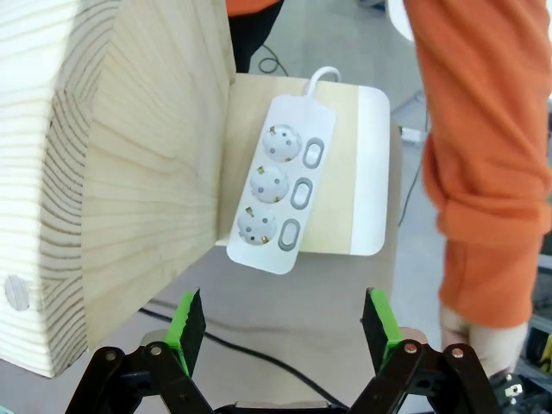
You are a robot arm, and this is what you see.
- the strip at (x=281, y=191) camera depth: 30.4 cm
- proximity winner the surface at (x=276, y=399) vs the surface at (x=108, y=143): the surface at (x=108, y=143)
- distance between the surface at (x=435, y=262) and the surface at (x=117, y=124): 151.2 cm
